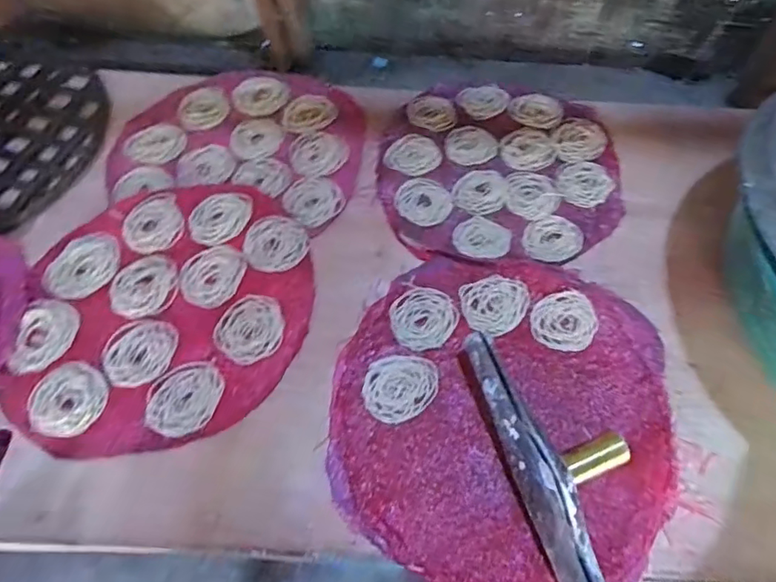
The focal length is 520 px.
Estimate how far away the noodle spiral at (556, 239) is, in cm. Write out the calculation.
Edges: (521, 239), (584, 239)
Actual span: about 8.6 cm
Span in the image = 584 - 521 = 63 px
Depth = focal length * actual span / span in the image = 520 * 8.6 / 63 = 71.0 cm
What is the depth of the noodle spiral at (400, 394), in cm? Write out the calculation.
Edges: (361, 389), (438, 389)
Actual span: about 8.8 cm
Span in the image = 438 - 361 = 77 px
Depth = focal length * actual span / span in the image = 520 * 8.8 / 77 = 59.4 cm
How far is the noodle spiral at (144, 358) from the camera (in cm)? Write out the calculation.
Edges: (103, 353), (174, 353)
Actual span: about 8.5 cm
Span in the image = 174 - 103 = 71 px
Depth = focal length * actual span / span in the image = 520 * 8.5 / 71 = 62.3 cm
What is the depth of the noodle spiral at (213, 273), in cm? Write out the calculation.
Edges: (179, 276), (243, 276)
Actual span: about 8.1 cm
Span in the image = 243 - 179 = 64 px
Depth = focal length * actual span / span in the image = 520 * 8.1 / 64 = 65.8 cm
